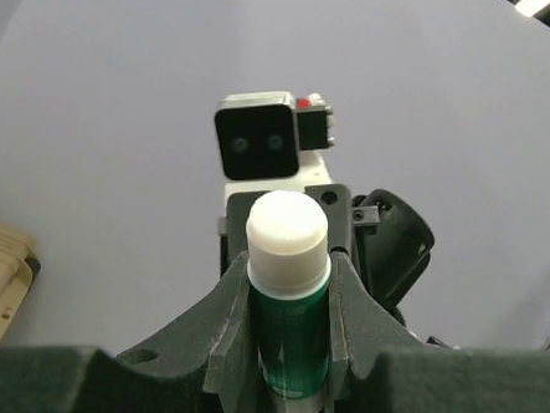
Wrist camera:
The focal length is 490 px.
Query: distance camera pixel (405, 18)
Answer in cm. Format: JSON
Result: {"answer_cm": 75.0}
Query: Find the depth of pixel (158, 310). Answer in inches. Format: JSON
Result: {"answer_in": 33.6}
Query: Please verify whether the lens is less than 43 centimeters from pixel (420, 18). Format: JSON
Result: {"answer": false}
